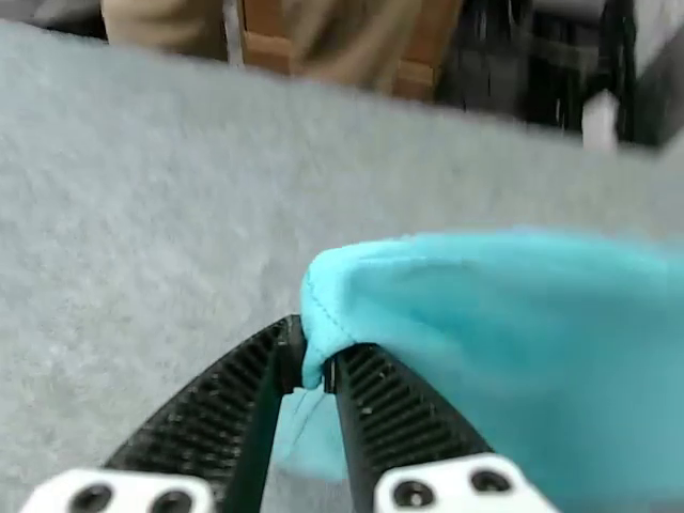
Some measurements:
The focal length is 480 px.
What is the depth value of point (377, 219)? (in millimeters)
about 462 mm
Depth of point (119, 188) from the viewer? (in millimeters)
about 484 mm
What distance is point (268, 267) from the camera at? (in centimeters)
about 43.8 cm
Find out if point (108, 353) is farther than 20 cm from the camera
yes
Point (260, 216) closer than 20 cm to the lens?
no
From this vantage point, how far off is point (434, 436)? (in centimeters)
about 8.7 cm
